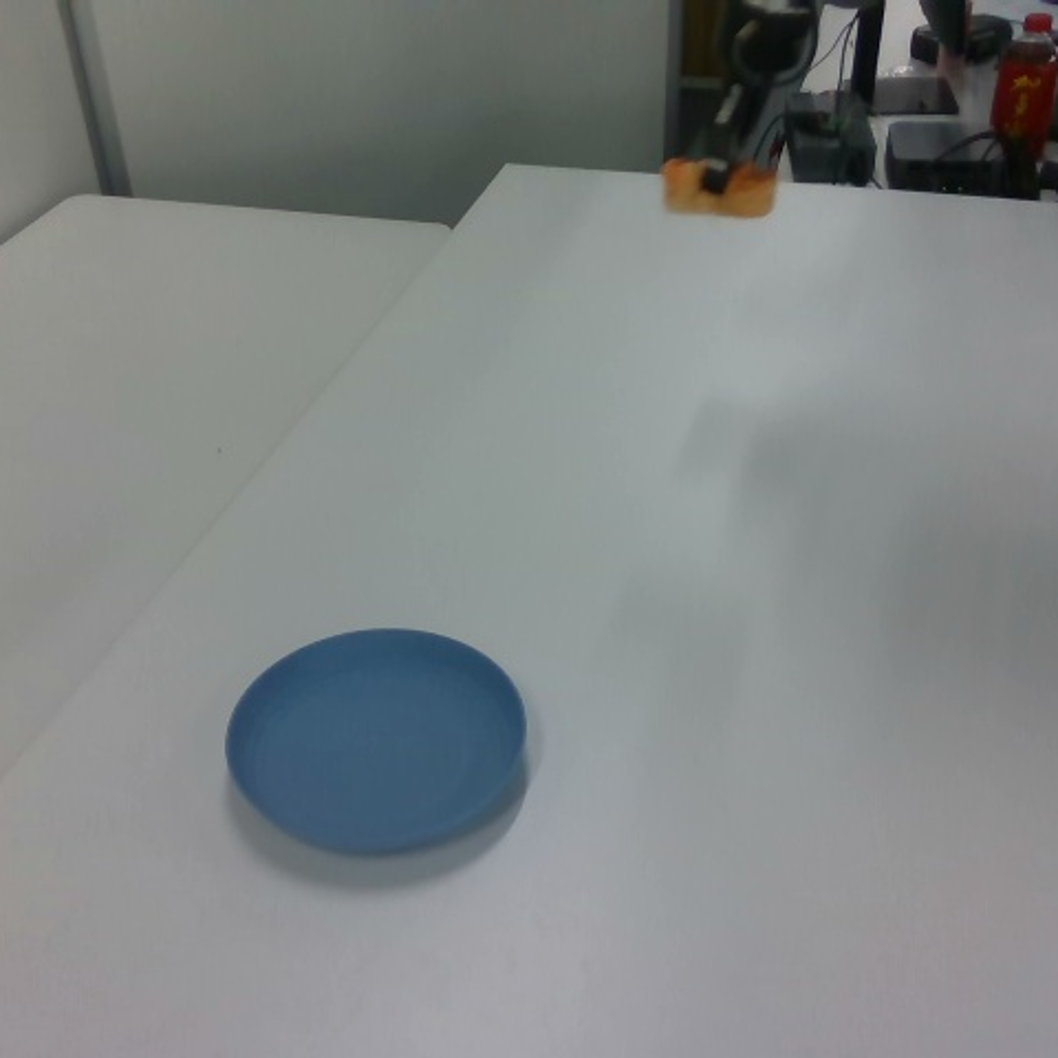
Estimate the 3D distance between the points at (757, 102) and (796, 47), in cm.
5.8
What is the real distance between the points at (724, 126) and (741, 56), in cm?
5.7
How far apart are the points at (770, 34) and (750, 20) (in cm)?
2.0
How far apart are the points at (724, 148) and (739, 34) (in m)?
0.102
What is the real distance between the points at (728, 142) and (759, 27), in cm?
9.5
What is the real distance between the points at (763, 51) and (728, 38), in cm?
3.3
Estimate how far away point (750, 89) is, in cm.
113.3
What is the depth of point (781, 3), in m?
1.075
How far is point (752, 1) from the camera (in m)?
1.096
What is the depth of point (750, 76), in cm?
112.7
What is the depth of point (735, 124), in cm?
113.3
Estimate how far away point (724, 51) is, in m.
1.132
